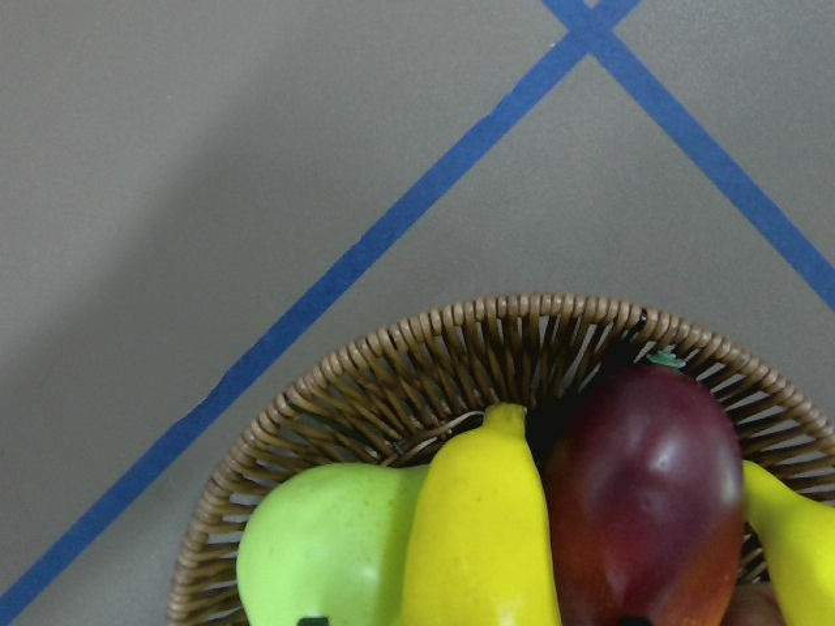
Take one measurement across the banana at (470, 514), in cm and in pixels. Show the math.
Real span: about 3.2 cm
Edges: (415, 514), (547, 514)
Span in the image = 547 - 415 = 132 px
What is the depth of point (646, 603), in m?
0.142
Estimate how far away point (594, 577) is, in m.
0.144
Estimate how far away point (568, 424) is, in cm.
17.0
